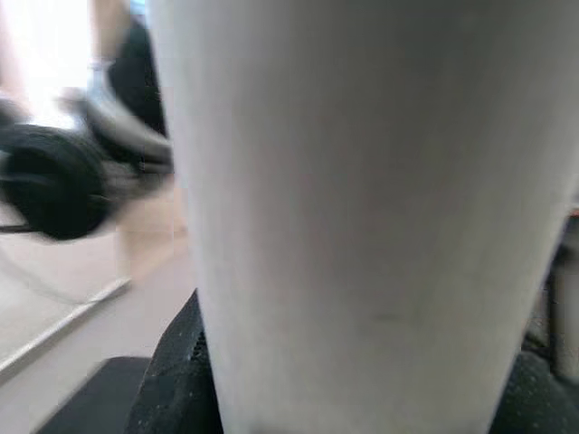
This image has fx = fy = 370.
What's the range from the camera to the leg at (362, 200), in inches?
The leg at (362, 200) sits about 1.8 inches away.
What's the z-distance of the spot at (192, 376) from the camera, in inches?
The depth is 2.4 inches.
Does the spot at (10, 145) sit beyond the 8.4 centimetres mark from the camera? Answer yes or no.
yes
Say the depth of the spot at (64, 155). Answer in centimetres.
That's 21.2 centimetres.
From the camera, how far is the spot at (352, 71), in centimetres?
Depth: 4.1 centimetres.
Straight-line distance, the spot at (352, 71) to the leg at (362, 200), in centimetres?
Around 1.5 centimetres, point to point.
